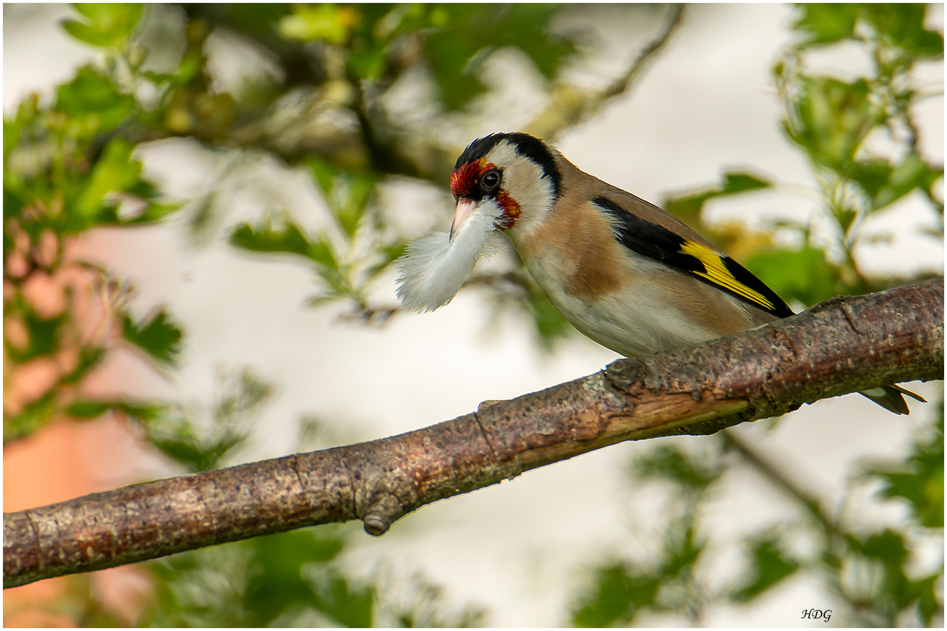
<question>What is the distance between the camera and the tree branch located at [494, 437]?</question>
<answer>23.5 cm.</answer>
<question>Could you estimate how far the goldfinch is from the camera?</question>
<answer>28.6 cm.</answer>
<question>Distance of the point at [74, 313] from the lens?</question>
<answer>31.4 cm.</answer>
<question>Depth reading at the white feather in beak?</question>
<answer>25.5 cm.</answer>
